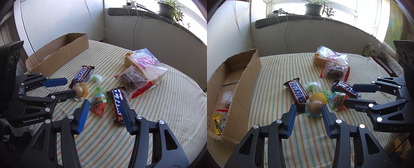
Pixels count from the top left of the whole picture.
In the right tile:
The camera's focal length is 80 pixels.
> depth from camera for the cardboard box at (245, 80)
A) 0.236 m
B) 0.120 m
B
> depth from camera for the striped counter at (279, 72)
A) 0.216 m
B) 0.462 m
A
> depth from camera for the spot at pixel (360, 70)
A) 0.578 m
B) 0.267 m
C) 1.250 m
B
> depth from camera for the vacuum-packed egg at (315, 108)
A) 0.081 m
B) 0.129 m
B
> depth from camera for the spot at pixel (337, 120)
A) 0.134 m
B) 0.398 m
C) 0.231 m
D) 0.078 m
D
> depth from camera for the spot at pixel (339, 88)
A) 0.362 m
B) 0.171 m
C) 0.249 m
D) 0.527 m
B
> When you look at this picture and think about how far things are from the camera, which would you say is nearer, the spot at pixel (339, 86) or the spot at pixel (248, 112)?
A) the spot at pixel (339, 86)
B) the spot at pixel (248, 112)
B
